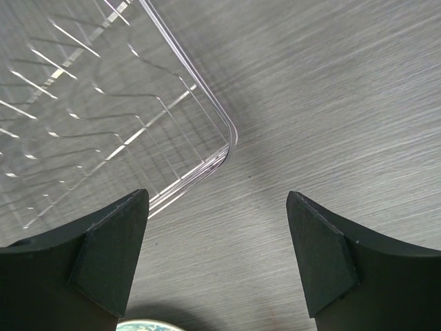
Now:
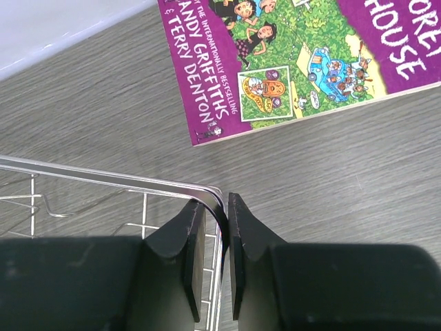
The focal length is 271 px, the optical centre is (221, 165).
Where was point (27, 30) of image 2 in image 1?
out of view
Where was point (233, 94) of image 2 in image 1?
out of view
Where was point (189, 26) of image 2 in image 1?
out of view
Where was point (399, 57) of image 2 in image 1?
out of view
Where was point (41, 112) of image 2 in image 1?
out of view
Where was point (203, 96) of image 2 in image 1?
out of view
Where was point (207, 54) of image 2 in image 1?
out of view
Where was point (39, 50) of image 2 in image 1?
out of view
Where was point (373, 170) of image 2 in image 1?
out of view
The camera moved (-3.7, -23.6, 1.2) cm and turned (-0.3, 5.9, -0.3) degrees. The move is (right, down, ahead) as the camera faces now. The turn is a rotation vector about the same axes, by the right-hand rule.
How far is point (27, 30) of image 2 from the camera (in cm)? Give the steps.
Match in image 1: out of view, so can't triangulate
Depth by eye ≈ 24.9 cm
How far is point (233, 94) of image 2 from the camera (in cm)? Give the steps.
Match in image 1: out of view, so can't triangulate
Depth by eye ≈ 20.7 cm
